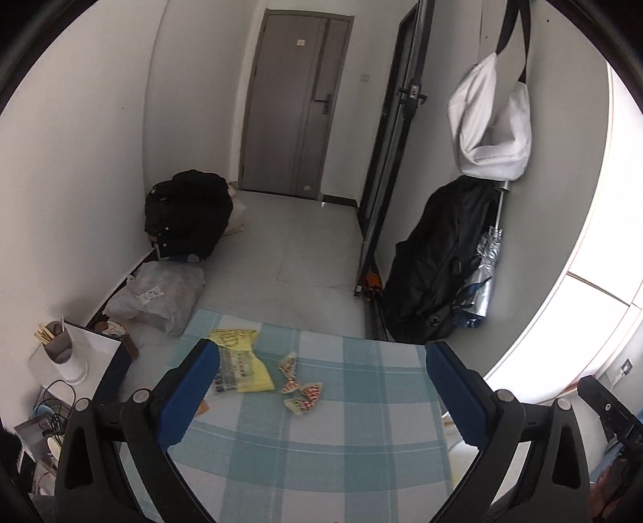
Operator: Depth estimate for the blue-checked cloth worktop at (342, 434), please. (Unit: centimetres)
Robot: 28.8
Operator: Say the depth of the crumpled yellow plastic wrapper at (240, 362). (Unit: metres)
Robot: 0.329
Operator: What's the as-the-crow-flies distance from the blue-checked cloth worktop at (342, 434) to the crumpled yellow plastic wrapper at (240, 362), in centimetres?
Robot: 17.6
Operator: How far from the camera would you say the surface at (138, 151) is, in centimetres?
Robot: 79.6
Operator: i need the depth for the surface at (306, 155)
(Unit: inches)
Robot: 86.2
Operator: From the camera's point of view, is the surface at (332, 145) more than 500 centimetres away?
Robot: Nope
